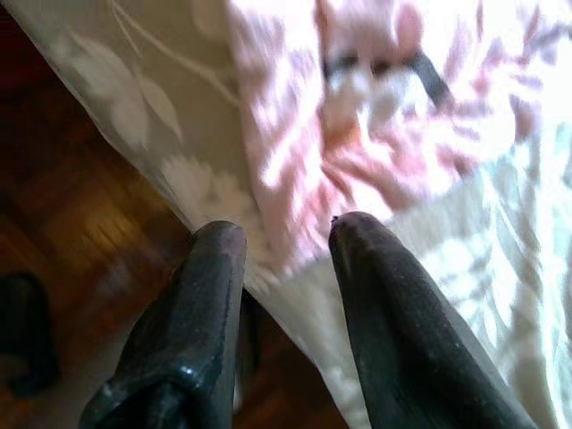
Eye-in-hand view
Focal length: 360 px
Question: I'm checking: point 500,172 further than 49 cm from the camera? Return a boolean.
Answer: false

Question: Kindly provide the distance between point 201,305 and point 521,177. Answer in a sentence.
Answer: I'd say 20.4 cm.

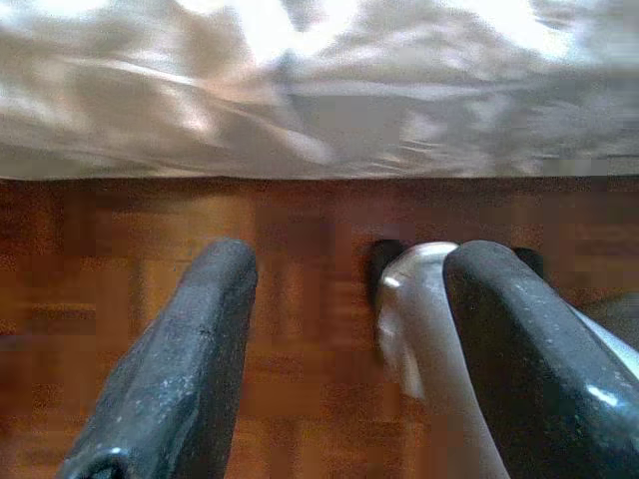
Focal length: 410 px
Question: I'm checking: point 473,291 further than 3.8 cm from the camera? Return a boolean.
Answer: true

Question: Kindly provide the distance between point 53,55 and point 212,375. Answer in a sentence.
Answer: I'd say 25.6 cm.

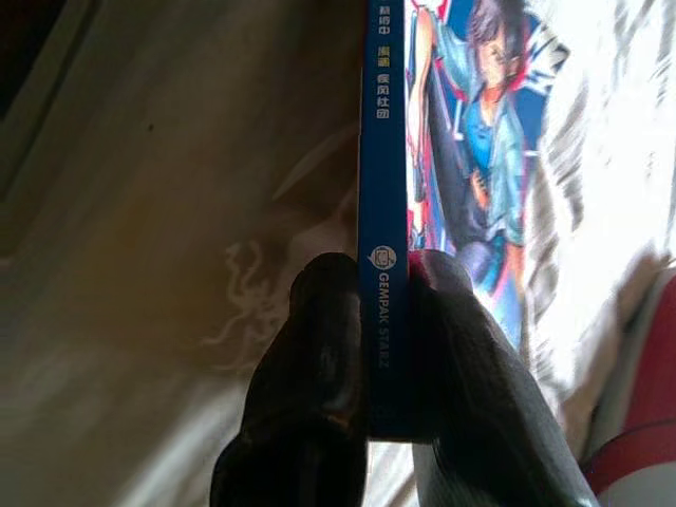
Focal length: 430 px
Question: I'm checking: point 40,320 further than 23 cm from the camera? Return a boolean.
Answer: false

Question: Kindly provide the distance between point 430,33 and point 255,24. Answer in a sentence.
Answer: I'd say 5.9 cm.

